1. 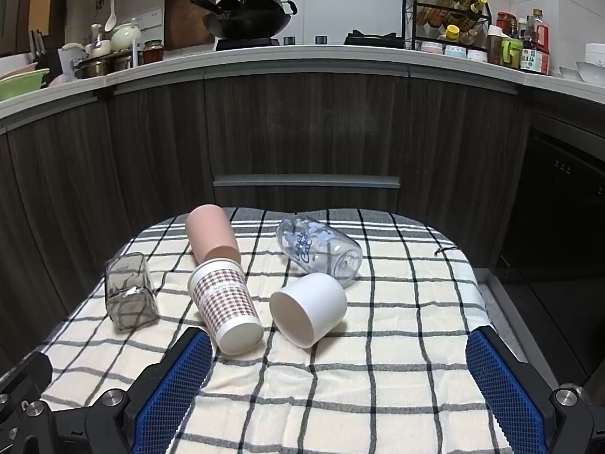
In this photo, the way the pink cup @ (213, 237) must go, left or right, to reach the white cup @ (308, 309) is right.
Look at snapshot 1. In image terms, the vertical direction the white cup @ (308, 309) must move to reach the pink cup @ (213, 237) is up.
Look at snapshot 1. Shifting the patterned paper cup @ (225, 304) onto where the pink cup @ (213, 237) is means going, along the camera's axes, 2 in to the left, 3 in up and 4 in forward.
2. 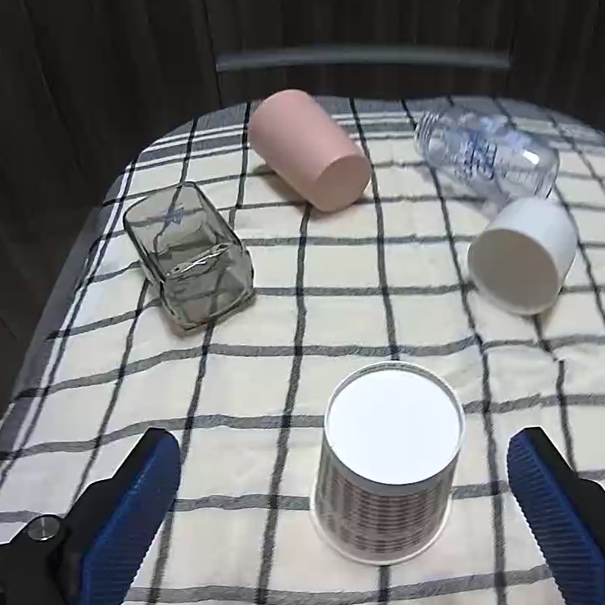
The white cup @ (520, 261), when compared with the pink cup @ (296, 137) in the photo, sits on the right.
